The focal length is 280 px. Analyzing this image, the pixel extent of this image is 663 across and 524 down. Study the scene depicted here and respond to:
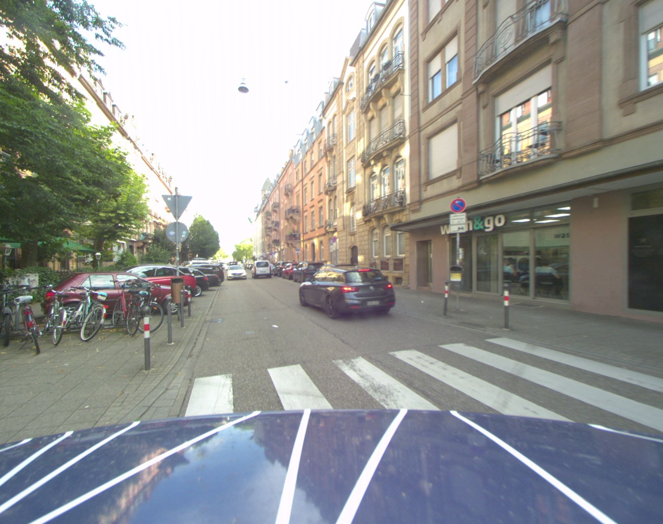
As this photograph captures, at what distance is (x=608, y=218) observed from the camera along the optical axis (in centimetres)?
737

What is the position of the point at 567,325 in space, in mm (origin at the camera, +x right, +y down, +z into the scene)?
(5458, 1488, 7121)

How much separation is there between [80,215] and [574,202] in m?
13.1

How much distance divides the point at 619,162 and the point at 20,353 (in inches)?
524

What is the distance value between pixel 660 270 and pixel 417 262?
26.9 feet

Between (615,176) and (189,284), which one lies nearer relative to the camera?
(615,176)

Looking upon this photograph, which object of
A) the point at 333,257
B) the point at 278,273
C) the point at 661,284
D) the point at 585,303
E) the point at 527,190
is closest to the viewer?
the point at 661,284

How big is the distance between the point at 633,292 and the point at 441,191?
23.5 ft

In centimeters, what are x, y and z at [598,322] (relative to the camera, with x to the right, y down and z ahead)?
(636, 145, 739)

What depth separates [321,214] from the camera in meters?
29.2

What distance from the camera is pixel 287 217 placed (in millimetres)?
40621

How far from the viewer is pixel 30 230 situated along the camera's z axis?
7.22 m

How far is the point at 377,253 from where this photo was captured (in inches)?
743

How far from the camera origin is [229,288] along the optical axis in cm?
1928

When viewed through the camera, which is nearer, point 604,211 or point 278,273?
point 604,211

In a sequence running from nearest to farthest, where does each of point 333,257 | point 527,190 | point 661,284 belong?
1. point 661,284
2. point 527,190
3. point 333,257

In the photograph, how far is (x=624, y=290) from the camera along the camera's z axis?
7.14 metres

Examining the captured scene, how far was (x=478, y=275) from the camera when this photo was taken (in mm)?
13050

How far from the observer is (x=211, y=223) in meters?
65.4

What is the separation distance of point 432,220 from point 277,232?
4499cm

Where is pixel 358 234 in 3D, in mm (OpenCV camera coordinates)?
(1794, -1934, 20499)

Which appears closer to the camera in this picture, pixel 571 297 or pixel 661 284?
pixel 661 284

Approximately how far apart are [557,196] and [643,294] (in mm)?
2718
